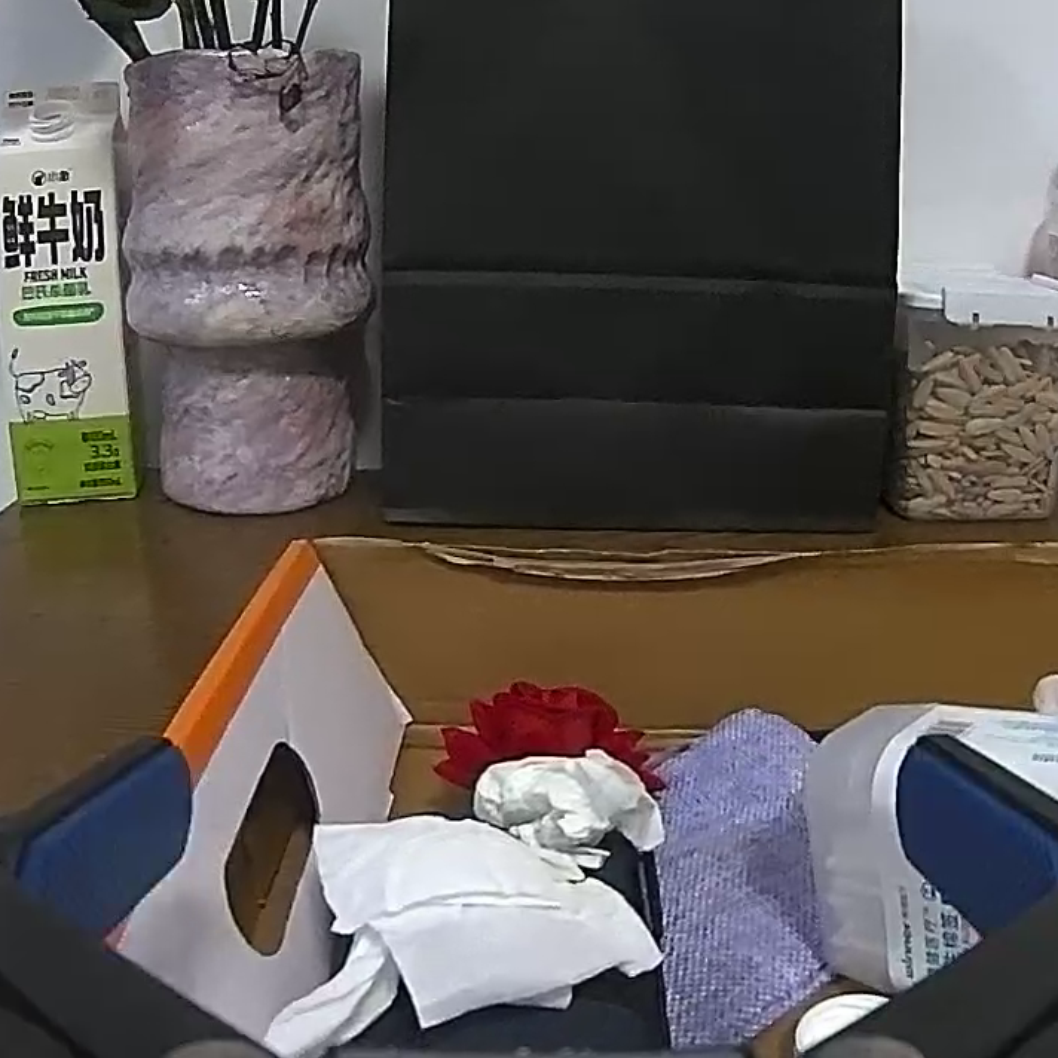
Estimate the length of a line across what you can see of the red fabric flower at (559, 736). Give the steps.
Real size ≈ 5.8 cm
Edges: (443, 735), (641, 737)
Size in pixels = sqrt((641 - 443)^2 + (737 - 735)^2) = 198 px
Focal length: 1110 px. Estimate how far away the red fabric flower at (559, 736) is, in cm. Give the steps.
Depth = focal length * real size / size in pixels = 1110 * 5.8 / 198 = 32.5 cm
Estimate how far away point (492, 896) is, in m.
0.199
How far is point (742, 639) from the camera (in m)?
0.345
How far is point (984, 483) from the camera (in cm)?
56.9
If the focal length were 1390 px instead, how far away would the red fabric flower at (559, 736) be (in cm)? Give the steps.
Depth = focal length * real size / size in pixels = 1390 * 5.8 / 198 = 40.7 cm
